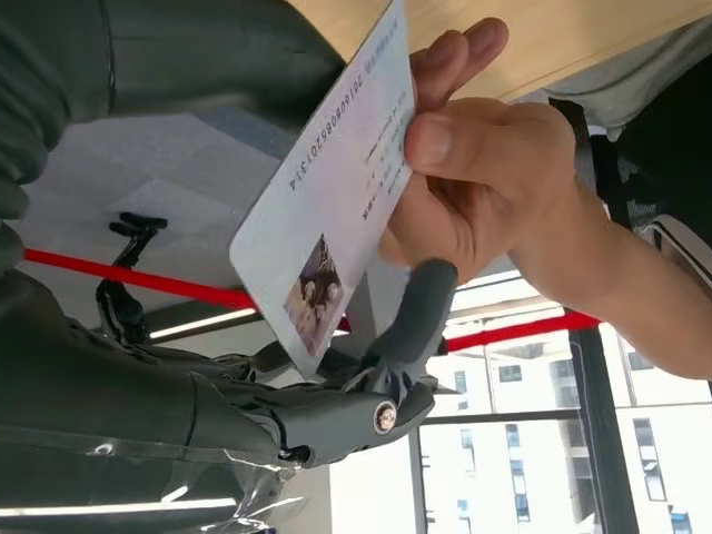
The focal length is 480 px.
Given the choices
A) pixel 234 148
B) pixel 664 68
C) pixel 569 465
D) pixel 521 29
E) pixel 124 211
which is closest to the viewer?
pixel 521 29

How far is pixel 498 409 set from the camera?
369.7 cm

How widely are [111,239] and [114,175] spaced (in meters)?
0.923

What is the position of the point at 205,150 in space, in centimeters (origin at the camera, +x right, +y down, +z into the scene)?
(-65.9, -50.7, 208.4)

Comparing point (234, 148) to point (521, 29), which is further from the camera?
point (234, 148)

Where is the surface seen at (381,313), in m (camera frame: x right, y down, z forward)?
(0.067, 0.124, 1.289)

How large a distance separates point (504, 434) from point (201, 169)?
2.870m

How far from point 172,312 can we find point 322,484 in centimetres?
206.2

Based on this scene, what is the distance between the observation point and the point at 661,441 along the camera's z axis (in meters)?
3.055

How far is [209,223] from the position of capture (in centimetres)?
286.9

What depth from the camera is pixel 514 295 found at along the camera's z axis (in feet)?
12.998

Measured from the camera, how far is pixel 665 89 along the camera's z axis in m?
0.692

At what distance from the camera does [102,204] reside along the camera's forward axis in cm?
250.5

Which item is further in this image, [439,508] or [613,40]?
[439,508]

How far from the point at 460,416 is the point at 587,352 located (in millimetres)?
1097

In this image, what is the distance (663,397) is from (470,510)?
5.091 feet

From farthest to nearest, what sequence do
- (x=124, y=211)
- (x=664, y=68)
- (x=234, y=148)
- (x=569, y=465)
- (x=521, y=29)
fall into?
(x=569, y=465) → (x=124, y=211) → (x=234, y=148) → (x=664, y=68) → (x=521, y=29)

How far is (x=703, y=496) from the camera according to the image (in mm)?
2856

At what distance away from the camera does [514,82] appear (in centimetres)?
52.4

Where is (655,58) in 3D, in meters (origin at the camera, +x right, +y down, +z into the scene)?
(0.400, -0.278, 0.643)

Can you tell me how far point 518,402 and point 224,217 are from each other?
256.3cm

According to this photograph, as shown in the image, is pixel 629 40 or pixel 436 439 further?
pixel 436 439

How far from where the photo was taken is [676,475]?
2.954 meters
